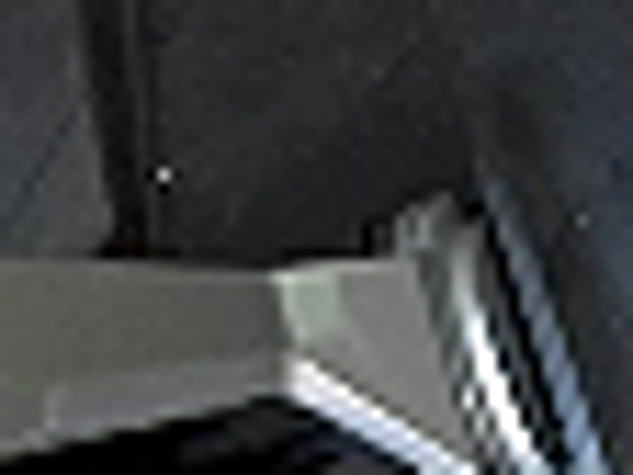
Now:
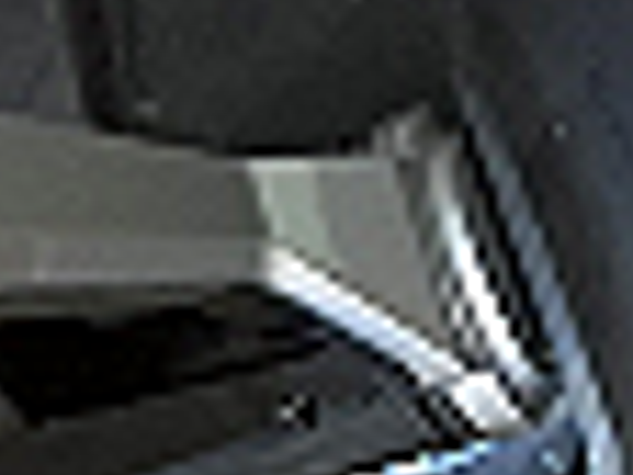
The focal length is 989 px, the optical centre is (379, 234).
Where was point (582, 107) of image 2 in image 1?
[604, 196]
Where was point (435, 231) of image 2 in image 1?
[458, 333]
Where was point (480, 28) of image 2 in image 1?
[504, 110]
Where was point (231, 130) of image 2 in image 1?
[251, 197]
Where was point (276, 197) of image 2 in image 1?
[299, 306]
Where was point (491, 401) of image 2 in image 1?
out of view
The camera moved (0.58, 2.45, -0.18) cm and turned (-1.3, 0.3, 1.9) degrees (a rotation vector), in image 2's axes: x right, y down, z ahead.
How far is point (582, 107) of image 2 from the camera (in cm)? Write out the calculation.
In image 1: (604, 196)
Lens distortion: small
Without the rotation = (604, 196) rotated by (1.3, -0.3, -1.9) degrees = (597, 166)
Parallax in y = 166 - 107 = 59 px
Pixels from centre = 166 - 234 = -68 px
Depth = (focal length * move down - pixels from centre * move ahead) / parallax = (989 * 2.45 - (-68) * (-0.18)) / 59 = (2423.05 - 12.24) / 59 = 2410.81 / 59 = 40.9 cm
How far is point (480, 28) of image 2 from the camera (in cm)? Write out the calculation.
In image 1: (504, 110)
Lens distortion: small
Without the rotation = (504, 110) rotated by (1.3, -0.3, -1.9) degrees = (495, 83)
Parallax in y = 83 - 28 = 55 px
Pixels from centre = 83 - 234 = -151 px
Depth = (focal length * move down - pixels from centre * move ahead) / parallax = (989 * 2.45 - (-151) * (-0.18)) / 55 = (2423.05 - 27.18) / 55 = 2395.87 / 55 = 43.6 cm
